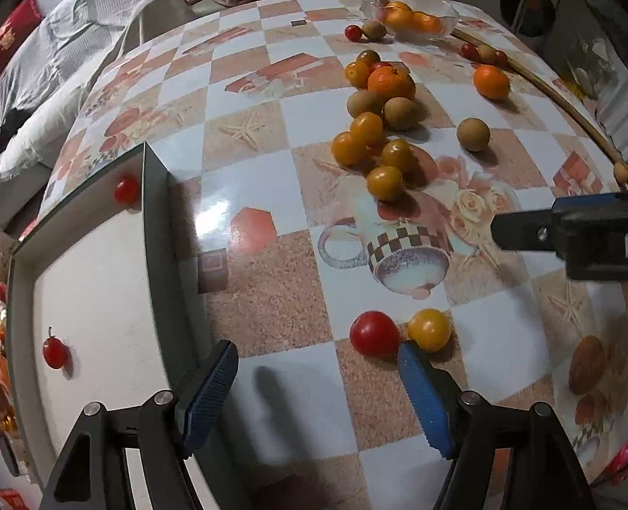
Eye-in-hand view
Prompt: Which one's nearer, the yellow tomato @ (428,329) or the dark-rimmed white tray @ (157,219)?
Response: yellow tomato

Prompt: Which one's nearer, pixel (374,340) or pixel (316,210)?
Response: pixel (374,340)

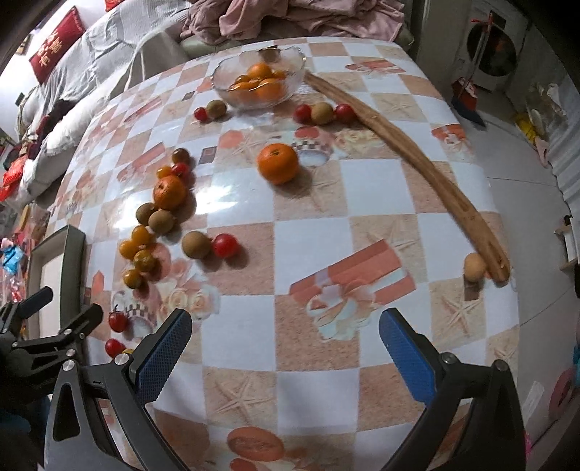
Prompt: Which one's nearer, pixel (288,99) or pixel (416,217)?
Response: pixel (416,217)

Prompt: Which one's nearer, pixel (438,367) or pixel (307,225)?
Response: pixel (438,367)

